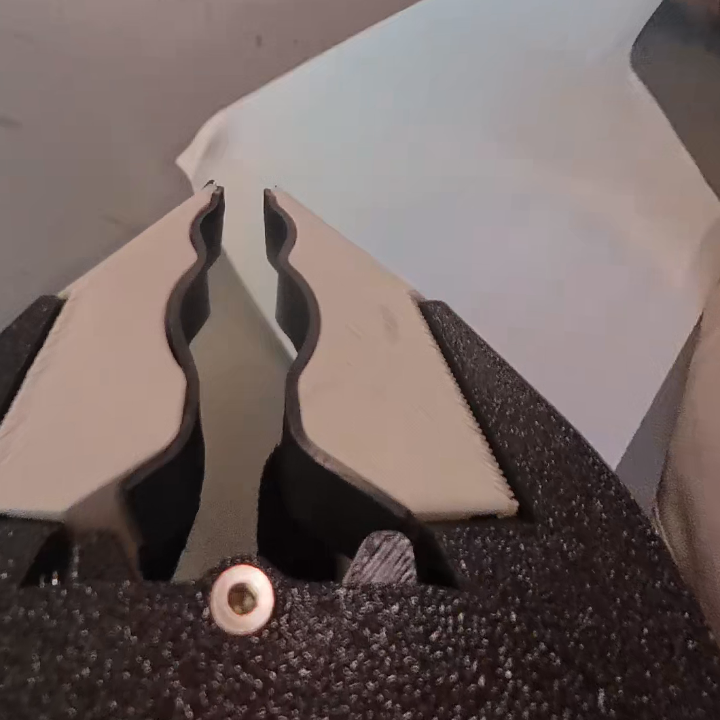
Prompt: What distance is the spot at pixel column 221, row 533 from the camera at? (in mm)
Response: 174 mm

Prompt: From the spot at pixel column 541, row 70, how far is the spot at pixel column 305, row 224? (in mm)
Response: 229 mm

Prompt: how far between the spot at pixel column 462, row 343 and the spot at pixel column 479, row 270
(in mm)
Response: 159 mm

Prompt: Judging by depth only, is the spot at pixel column 518, row 92 nearer to the viewer than the spot at pixel column 305, row 224?
Response: no

Prompt: What's the camera's distance to the spot at pixel column 541, row 70? (in mm)
Response: 279 mm

Prompt: Is the camera closer to the spot at pixel column 462, row 343 than to the spot at pixel column 693, row 548?
Response: yes

Prompt: Judging from the image, how far is the spot at pixel column 693, row 548 from the spot at pixel column 221, row 533? (in mm)
Response: 201 mm

Prompt: What's the distance from my viewpoint to the spot at pixel column 479, row 270? (in mm)
Response: 245 mm

